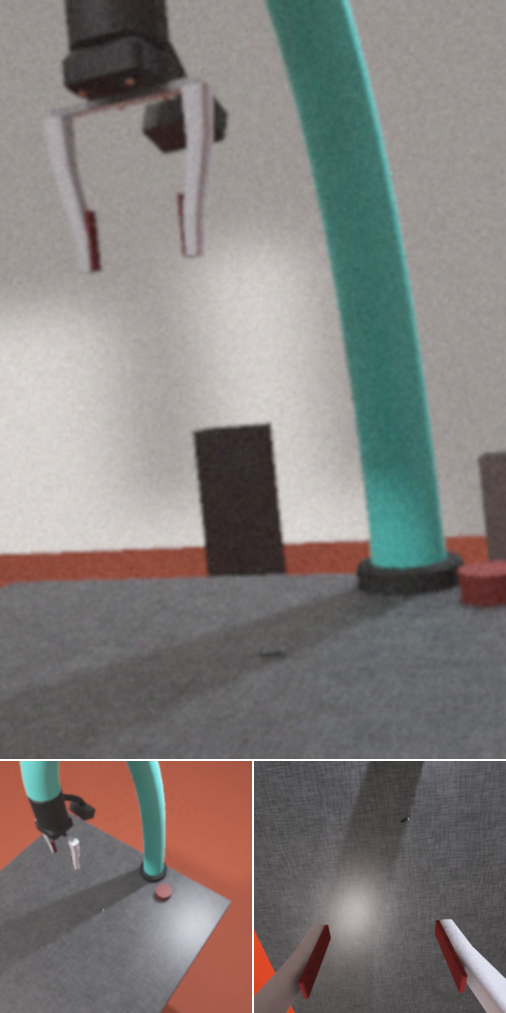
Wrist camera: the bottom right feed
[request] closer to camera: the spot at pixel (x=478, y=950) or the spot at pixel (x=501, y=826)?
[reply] the spot at pixel (x=501, y=826)
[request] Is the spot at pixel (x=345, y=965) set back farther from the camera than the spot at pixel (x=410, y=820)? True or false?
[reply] true
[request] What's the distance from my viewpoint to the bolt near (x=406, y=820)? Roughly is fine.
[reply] 33 cm
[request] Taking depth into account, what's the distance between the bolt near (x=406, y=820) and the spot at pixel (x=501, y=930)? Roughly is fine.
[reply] 35 cm
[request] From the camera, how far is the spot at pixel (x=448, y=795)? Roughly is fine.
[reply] 31 cm
